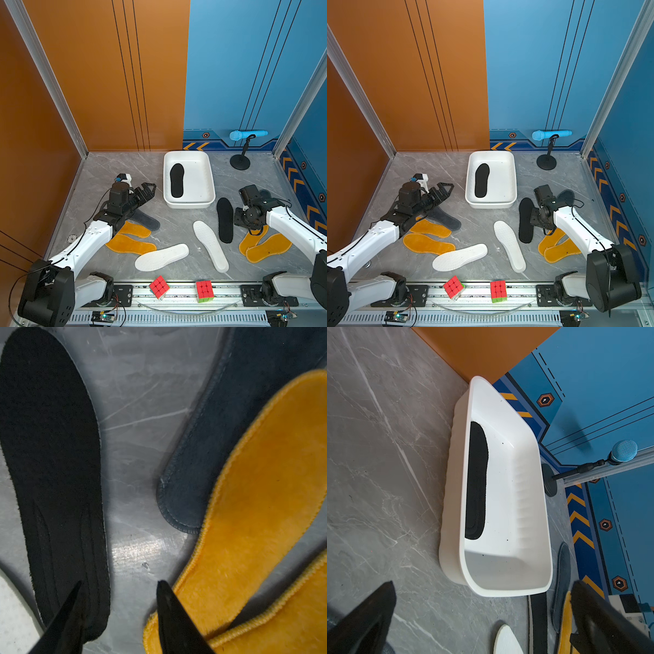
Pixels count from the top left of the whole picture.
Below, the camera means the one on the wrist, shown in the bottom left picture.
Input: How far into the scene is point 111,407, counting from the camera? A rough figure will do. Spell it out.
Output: fourteen centimetres
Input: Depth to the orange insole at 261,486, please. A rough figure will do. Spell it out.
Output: fifteen centimetres
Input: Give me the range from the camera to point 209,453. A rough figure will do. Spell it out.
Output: fifteen centimetres
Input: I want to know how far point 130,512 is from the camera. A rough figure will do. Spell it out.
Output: fifteen centimetres
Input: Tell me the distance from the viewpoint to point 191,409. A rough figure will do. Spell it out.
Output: fourteen centimetres
